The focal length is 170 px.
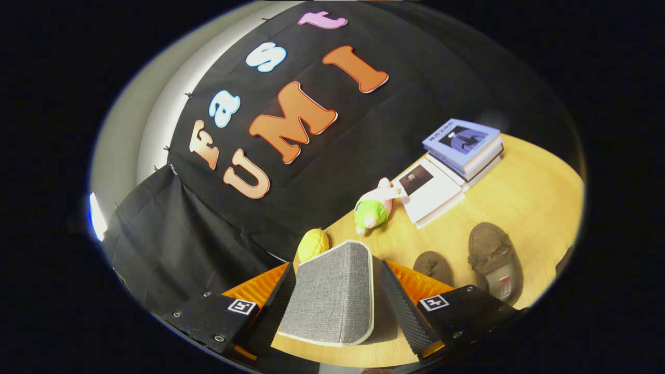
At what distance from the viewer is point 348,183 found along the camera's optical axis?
827 mm

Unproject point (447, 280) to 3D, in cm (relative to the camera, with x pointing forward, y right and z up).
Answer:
(24.0, 21.7, -19.4)

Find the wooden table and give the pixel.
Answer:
(540, 208)

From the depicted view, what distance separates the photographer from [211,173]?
91.0cm

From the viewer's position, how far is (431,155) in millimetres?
550

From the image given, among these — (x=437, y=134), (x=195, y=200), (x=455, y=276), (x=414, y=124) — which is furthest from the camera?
(x=195, y=200)

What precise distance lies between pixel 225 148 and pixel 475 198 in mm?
1155

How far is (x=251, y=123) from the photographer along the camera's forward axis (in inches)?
28.32

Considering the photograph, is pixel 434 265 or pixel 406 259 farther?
pixel 406 259

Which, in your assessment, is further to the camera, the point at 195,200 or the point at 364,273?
the point at 195,200

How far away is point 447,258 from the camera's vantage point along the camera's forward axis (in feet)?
0.922

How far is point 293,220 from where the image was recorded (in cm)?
100.1

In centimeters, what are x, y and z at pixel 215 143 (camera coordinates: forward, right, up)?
(79.8, -74.0, 35.5)

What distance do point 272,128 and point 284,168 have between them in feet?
0.795

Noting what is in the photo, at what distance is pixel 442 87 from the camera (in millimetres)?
503

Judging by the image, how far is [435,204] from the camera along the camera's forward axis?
0.385 meters

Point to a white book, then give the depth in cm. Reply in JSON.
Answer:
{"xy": [431, 195], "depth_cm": 42.0}

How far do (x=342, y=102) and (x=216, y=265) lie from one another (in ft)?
4.127

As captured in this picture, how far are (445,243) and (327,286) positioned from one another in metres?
0.277

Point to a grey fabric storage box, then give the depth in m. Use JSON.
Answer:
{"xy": [333, 295], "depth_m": 0.245}
